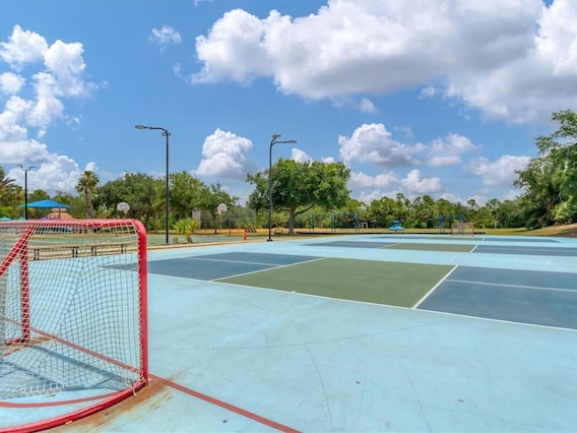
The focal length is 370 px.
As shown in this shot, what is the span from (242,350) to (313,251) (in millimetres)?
14096

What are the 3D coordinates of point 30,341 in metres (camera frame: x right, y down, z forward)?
(-3.32, 1.61, 4.81)

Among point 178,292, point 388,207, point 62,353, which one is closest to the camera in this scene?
point 62,353

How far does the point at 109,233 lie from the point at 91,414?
90.9 inches

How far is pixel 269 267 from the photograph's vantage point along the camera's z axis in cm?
1194

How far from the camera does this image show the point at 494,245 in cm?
2198

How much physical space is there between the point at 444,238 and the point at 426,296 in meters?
26.4

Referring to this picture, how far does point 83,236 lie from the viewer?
5.07m

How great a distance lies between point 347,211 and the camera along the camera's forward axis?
5308cm

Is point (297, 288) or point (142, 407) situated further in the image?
point (297, 288)

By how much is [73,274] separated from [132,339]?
5547mm

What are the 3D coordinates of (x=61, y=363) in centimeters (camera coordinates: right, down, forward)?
(-254, 164, 416)

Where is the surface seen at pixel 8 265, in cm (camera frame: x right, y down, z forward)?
(-304, 54, 405)

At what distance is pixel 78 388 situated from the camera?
3550mm

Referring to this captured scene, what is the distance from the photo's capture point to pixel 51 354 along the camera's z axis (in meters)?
4.43

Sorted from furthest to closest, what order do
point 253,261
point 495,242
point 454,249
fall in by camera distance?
point 495,242
point 454,249
point 253,261

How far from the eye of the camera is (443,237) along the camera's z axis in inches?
1317

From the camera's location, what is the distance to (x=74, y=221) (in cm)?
418

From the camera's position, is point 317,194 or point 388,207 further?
point 388,207

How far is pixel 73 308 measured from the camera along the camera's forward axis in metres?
6.33

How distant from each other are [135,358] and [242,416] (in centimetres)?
191

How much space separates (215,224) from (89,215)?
1833 cm

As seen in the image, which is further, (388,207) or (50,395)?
(388,207)
